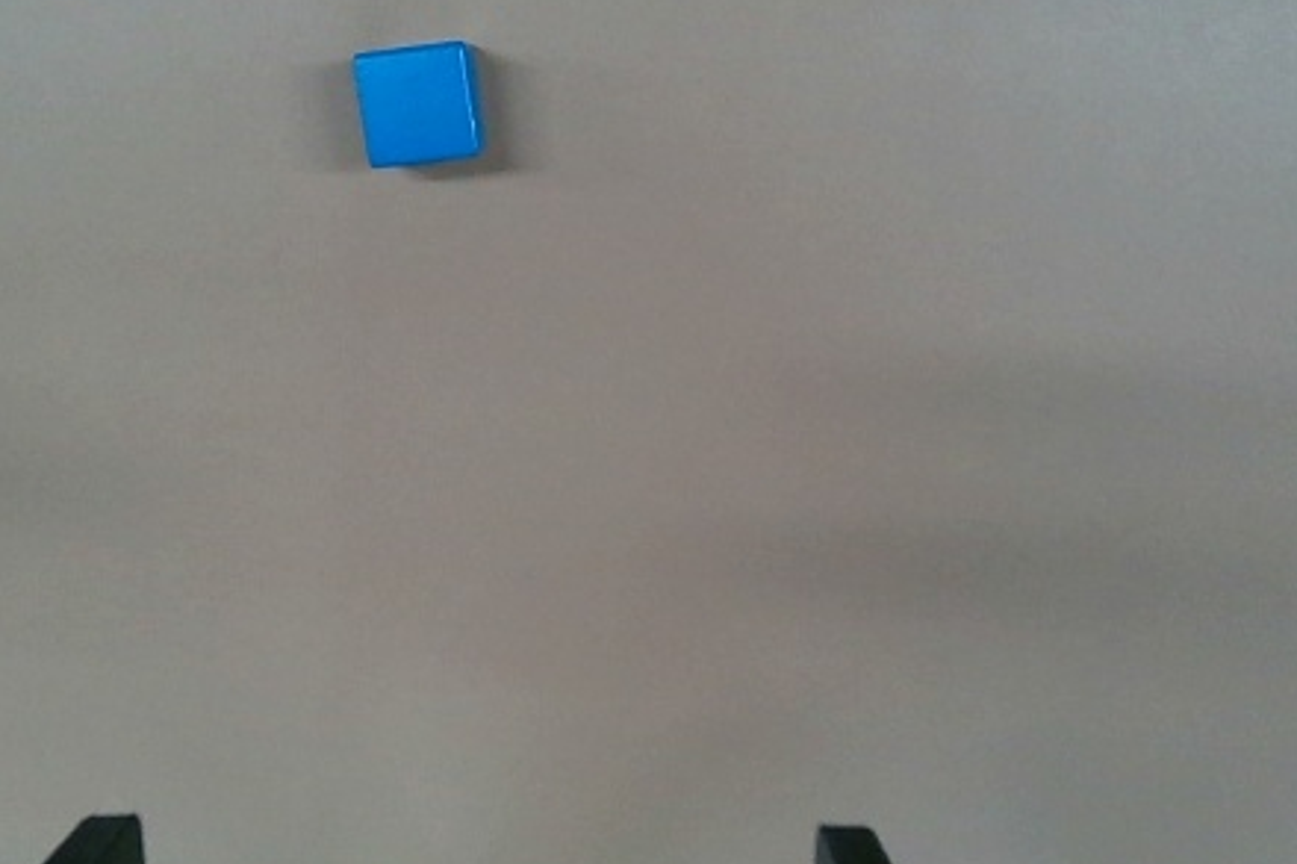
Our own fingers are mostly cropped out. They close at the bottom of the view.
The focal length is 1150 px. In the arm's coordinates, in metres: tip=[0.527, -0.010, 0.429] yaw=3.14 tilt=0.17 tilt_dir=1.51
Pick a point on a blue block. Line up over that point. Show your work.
Blue block: pixel (420, 92)
Where the gripper would land: (544, 311)
Gap right in the image ≈ -0.051 m
Gap up in the image ≈ 0.106 m
Image right, in the arm's axes = (cos(yaw), sin(yaw)) = (cos(3.14), sin(3.14)) = (-1.000, 0.002)
Image up, in the arm's axes = (-sin(yaw), cos(yaw)) = (-0.002, -1.000)
Move = gap right · image right + gap up · image up = -0.051 · (-1.000, 0.002) + 0.106 · (-0.002, -1.000) = (0.051, -0.106) m
New position = tip + move = (0.527, -0.010) + (0.051, -0.106) = (0.578, -0.116) m
Length of the move = √(0.051² + (-0.106)²) = 0.118 m
Lined up before moving (within 0.02 m)? 0.118 ≥ 0.02, so no
